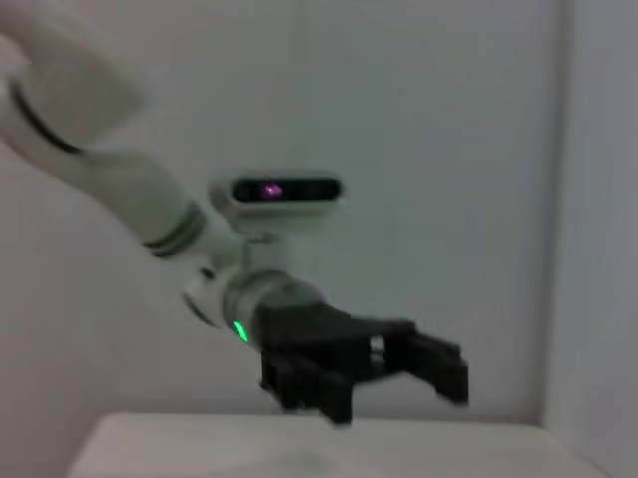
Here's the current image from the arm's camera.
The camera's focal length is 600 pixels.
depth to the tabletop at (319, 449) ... 68.7 cm
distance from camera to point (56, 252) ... 71.8 cm
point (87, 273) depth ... 72.6 cm
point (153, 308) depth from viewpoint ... 74.1 cm
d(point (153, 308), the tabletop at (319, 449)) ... 26.1 cm
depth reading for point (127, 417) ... 72.1 cm
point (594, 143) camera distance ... 71.8 cm
